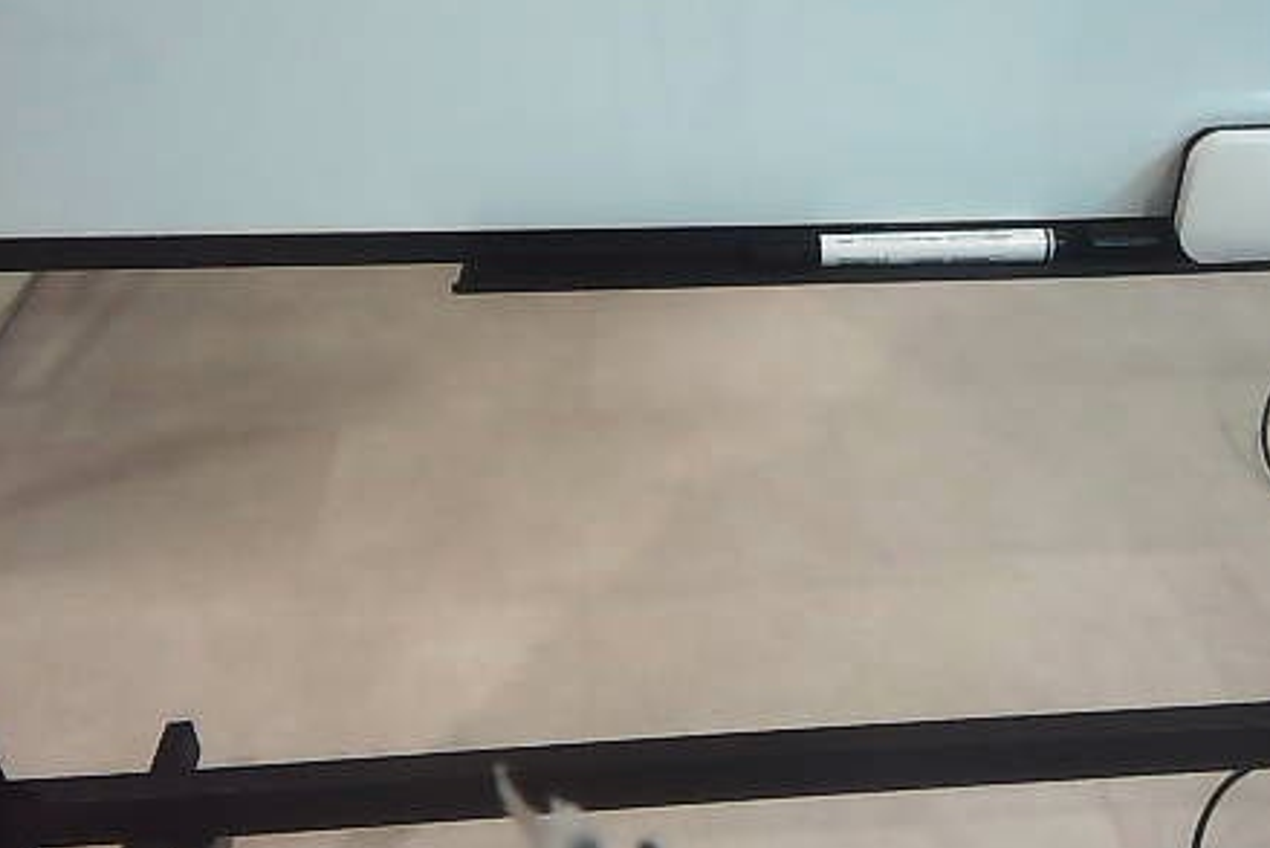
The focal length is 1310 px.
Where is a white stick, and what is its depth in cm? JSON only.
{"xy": [935, 247], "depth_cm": 60.0}
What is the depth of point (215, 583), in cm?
141.1
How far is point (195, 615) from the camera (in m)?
1.373
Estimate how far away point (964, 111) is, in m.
0.578
